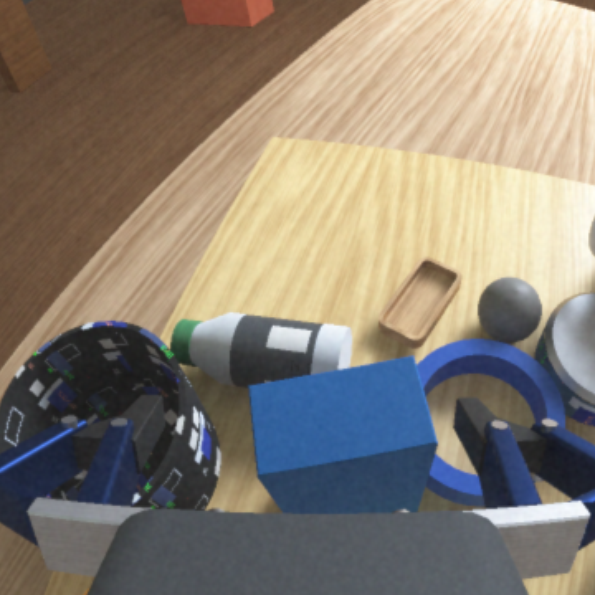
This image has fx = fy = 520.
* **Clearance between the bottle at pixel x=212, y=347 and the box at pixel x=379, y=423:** 35 mm
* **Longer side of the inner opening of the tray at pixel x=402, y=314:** 61 mm
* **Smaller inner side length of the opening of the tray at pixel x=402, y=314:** 28 mm
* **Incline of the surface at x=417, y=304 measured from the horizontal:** 0 deg
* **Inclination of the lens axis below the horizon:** 52 deg
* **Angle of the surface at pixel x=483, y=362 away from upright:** 2 deg
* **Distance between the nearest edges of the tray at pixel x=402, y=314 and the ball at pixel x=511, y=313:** 21 mm
